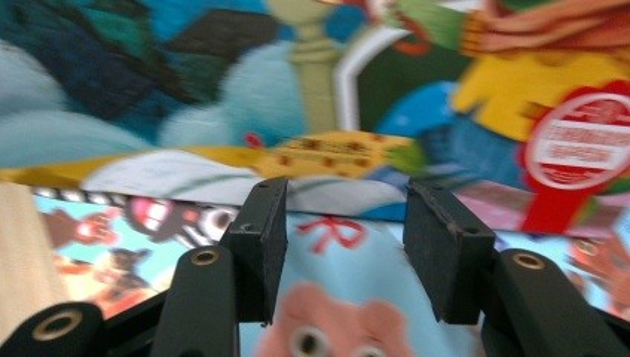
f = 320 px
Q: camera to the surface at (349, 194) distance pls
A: 5.8in.
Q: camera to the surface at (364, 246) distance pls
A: 5.8in.
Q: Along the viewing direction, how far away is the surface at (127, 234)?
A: 5.8in.
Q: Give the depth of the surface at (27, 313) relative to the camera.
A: 5.0in.
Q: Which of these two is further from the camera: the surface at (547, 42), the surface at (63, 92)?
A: The surface at (63, 92).
